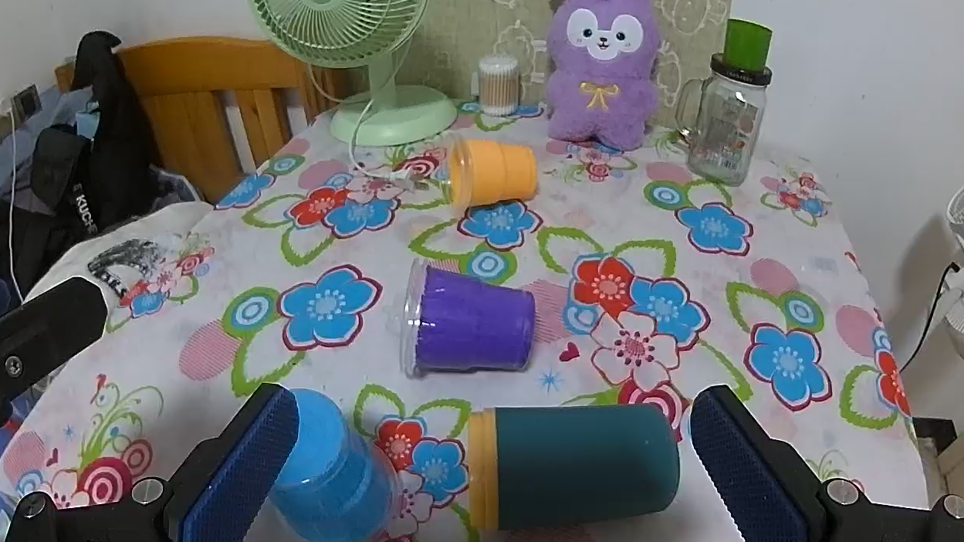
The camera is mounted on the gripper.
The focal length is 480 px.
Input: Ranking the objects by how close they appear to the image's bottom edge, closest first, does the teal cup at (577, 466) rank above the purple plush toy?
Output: yes
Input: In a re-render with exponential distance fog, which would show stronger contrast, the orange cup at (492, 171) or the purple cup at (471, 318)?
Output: the purple cup
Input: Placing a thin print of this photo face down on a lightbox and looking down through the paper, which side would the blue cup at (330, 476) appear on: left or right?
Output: right
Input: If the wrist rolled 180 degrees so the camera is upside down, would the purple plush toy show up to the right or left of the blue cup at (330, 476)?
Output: left
